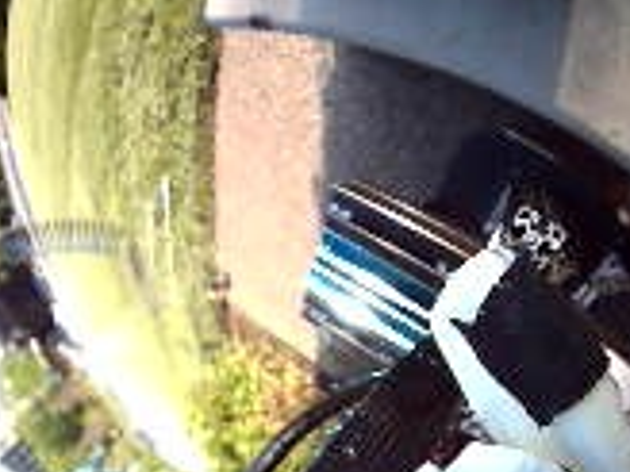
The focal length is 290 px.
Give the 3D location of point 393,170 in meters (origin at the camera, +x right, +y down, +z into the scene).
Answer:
(0.260, -0.226, 0.975)

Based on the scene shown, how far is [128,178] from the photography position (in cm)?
217.8

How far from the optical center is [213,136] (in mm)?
1446

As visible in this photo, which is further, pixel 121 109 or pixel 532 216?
pixel 121 109

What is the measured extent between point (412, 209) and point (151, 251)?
8.732 feet

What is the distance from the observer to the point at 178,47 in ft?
4.35

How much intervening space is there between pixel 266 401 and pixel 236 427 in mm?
263

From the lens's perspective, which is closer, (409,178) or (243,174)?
(409,178)

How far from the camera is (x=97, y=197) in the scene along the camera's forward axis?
9.373 feet

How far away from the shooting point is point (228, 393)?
5.573 ft

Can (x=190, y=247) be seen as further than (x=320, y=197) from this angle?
Yes

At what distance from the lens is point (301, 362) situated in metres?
1.78

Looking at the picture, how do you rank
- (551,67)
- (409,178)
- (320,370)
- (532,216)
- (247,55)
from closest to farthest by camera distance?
(532,216), (551,67), (409,178), (247,55), (320,370)

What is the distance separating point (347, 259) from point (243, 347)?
1964mm

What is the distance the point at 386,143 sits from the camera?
95.7 cm

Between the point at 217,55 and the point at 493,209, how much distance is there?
1324mm

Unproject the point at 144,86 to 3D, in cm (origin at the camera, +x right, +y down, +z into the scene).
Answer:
(-105.0, -96.5, 161.1)

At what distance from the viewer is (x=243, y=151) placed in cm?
135.5

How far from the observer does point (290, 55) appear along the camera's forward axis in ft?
3.39

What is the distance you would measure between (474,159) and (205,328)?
8.059 feet

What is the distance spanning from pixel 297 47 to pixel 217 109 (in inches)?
20.97

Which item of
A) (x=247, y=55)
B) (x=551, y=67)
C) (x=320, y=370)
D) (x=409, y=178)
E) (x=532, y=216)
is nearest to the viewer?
(x=532, y=216)

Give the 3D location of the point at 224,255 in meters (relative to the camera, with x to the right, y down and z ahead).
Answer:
(-0.557, 0.106, 1.781)
